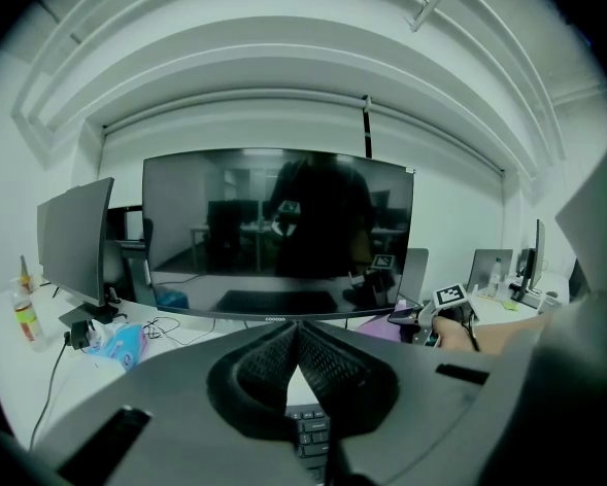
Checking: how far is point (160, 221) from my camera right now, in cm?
25.8
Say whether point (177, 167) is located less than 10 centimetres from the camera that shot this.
nope
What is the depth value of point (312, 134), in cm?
68.3
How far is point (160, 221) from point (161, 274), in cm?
12.2
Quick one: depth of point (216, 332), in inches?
15.9
